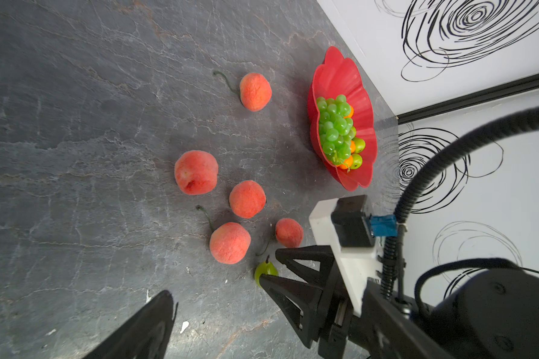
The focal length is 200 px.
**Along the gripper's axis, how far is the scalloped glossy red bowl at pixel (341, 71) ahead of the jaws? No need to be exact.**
40 centimeters.

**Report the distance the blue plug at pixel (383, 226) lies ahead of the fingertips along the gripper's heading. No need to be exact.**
6 centimeters.

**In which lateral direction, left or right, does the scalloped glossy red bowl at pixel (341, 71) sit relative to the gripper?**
Right.

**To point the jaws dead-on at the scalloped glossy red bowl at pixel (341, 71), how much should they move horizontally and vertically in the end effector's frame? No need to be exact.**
Right: 15 centimeters; up: 9 centimeters.

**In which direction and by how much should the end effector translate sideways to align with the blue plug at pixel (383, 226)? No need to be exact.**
Right: 9 centimeters.

